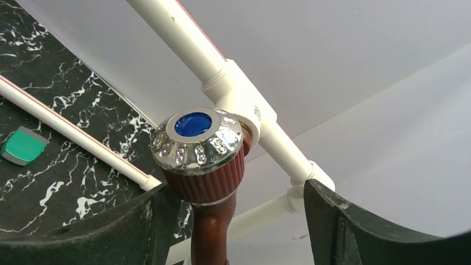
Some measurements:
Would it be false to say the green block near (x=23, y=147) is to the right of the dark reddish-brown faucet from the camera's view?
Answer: yes
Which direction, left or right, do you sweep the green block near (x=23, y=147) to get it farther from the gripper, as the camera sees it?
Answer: left
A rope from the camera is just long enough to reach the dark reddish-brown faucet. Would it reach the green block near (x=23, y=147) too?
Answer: no
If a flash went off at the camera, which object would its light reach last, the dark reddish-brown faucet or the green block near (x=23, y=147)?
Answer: the green block
